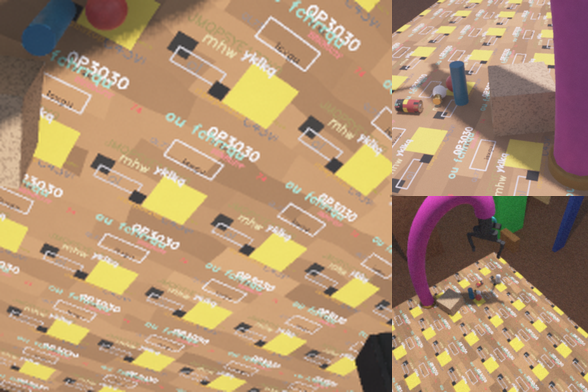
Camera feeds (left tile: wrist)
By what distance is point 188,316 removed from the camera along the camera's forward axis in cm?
73.5

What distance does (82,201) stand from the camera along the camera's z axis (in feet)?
1.89

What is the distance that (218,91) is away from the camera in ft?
1.60

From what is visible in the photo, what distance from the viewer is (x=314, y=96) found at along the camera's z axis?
0.49 metres

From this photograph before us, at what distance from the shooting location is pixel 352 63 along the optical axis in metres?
0.47
